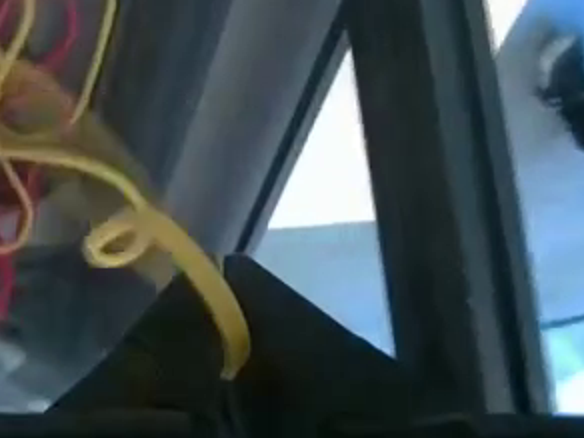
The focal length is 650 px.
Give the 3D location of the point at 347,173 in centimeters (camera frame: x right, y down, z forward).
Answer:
(2.6, -2.4, 33.8)

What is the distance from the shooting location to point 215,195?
268 millimetres

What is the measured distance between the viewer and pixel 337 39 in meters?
0.249

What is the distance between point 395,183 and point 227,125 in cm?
12.2

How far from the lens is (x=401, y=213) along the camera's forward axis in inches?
5.40

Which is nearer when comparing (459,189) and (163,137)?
(459,189)

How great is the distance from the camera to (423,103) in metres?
0.132

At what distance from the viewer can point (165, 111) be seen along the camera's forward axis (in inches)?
9.05

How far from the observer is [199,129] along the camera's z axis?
0.242m

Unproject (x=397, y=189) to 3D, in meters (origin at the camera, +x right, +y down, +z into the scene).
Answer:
(0.020, -0.006, 0.137)

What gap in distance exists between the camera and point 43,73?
0.199 m

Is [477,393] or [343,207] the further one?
[343,207]

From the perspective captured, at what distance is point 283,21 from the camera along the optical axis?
0.228 meters

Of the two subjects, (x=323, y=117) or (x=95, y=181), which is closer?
(x=95, y=181)

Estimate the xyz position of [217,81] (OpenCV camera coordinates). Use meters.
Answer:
(-0.027, -0.050, 0.231)

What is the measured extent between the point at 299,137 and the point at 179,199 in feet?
0.185

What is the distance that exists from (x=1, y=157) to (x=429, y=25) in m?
0.144

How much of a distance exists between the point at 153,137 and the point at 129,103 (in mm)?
17

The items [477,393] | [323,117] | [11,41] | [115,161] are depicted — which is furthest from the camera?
[323,117]

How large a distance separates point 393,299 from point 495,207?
0.027 m

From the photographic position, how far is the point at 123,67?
0.702ft

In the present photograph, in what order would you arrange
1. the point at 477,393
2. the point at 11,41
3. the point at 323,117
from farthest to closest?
1. the point at 323,117
2. the point at 11,41
3. the point at 477,393
